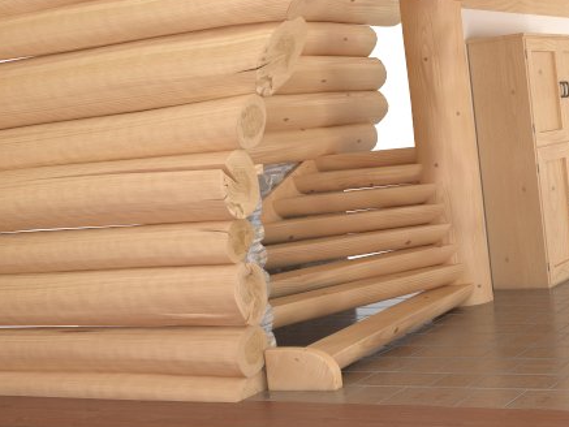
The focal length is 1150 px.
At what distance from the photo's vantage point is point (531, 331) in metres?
8.80

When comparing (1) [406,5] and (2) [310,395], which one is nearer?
(2) [310,395]

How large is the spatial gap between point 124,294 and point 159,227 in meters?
0.53

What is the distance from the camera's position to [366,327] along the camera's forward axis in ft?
28.4

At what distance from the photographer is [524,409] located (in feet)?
21.6

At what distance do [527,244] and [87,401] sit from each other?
4.63 meters

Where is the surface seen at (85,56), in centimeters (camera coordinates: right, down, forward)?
(-141, -111, 819)

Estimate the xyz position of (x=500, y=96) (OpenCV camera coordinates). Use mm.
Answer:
(2049, -1102, 10807)

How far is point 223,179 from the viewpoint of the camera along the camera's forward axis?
7509 millimetres

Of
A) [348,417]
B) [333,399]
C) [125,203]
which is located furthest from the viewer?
[125,203]

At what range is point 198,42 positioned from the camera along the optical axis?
25.1 ft

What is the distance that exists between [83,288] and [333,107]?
3.73 metres

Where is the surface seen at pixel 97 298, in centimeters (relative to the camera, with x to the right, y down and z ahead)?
(-130, 59, 818)

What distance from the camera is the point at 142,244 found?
796cm

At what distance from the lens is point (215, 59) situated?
7.54 meters

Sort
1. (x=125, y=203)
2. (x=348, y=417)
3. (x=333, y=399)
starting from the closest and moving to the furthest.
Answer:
(x=348, y=417) < (x=333, y=399) < (x=125, y=203)

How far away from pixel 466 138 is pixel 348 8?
6.57ft

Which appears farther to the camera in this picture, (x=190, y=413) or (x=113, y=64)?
(x=113, y=64)

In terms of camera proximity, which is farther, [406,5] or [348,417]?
[406,5]

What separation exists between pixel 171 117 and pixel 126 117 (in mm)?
435

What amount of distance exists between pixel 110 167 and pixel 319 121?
3294 millimetres

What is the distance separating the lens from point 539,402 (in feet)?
21.9

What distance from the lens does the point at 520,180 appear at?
1081 cm
